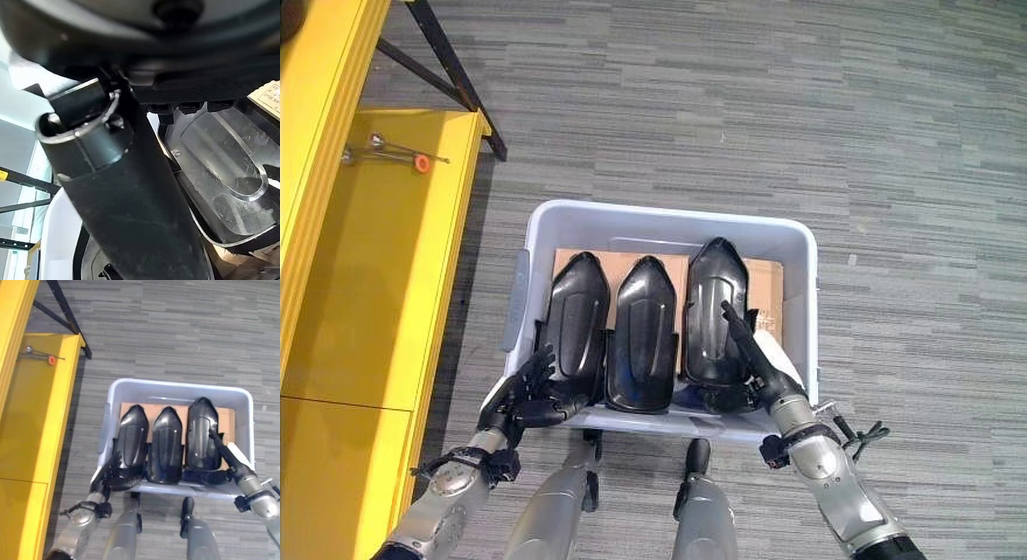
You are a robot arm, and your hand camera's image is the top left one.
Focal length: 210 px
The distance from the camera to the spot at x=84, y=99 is 2.5 inches.
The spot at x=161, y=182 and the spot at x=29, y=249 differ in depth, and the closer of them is the spot at x=161, y=182.
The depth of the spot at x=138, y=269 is 3.2 inches.
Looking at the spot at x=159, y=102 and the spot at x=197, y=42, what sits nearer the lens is the spot at x=197, y=42.
